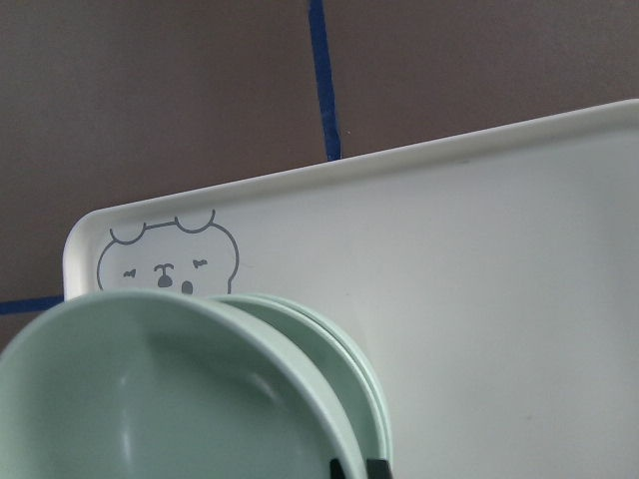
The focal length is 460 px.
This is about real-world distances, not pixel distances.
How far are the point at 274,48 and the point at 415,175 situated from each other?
12.4 centimetres

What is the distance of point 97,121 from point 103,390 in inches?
8.75

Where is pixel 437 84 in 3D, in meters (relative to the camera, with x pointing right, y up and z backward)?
(0.065, 0.086, -0.257)

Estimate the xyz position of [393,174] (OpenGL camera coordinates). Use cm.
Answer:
(4.1, 3.6, -26.0)

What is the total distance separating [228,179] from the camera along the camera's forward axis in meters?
0.297

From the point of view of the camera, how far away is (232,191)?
0.290 meters

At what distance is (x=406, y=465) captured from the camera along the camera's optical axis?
246mm

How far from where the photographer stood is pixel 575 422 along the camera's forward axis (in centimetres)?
22.2

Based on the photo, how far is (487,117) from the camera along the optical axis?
24.7 centimetres

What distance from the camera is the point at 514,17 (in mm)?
246

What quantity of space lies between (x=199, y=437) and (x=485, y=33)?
247 millimetres

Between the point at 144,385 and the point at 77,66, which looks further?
the point at 77,66

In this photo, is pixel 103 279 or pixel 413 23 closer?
pixel 413 23

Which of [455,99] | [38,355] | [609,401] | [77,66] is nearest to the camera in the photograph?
[38,355]

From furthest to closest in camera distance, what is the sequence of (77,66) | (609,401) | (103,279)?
(77,66)
(103,279)
(609,401)

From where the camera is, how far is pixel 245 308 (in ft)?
0.909

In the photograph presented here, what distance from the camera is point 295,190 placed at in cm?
27.9

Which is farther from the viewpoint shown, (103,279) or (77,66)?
(77,66)

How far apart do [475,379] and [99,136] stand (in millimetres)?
300

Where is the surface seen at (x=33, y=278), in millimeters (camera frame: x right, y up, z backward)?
(-218, -31, -349)

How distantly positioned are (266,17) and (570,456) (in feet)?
0.989

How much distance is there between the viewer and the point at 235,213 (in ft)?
0.958

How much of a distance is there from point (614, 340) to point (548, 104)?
121 mm
